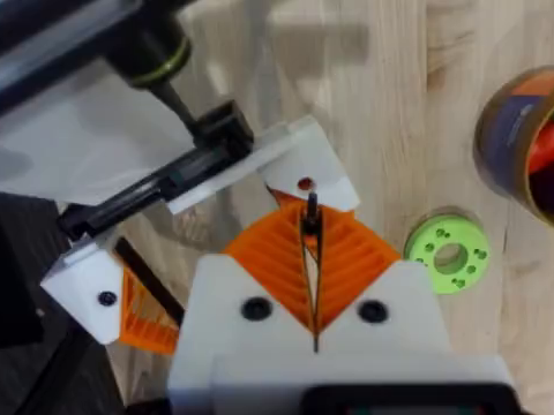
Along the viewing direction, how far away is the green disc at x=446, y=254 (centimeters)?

I'd estimate 45 centimeters.

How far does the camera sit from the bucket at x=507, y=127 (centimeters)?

Maybe 35 centimeters.

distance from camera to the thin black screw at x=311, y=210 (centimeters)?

Its depth is about 19 centimeters.

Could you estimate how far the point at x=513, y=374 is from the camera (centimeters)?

That's 52 centimeters.

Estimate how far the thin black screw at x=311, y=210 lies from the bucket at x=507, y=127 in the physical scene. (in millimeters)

I get 254 millimeters.

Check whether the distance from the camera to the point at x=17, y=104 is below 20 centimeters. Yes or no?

Yes

